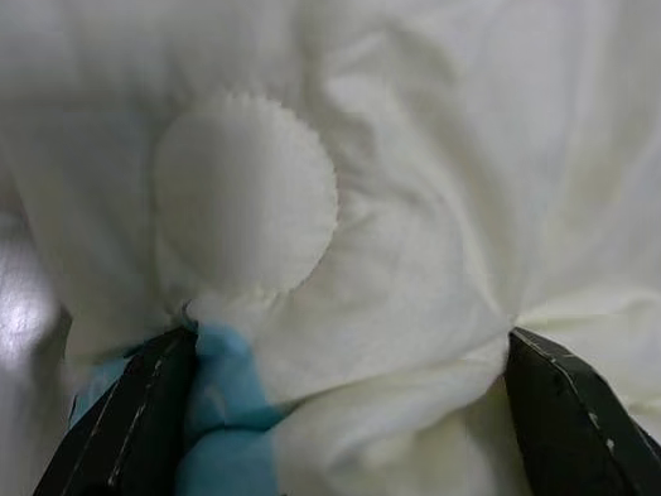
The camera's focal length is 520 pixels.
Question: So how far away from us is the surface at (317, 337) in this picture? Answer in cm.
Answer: 8.5 cm, roughly.

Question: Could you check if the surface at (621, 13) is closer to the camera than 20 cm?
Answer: Yes

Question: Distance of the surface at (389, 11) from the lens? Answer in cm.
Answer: Estimated at 8.3 cm.

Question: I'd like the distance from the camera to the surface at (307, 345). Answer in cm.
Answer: Looks like 8.5 cm.

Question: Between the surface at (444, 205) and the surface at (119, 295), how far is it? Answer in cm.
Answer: Straight line: 6.3 cm.

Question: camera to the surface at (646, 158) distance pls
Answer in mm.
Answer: Its depth is about 108 mm.

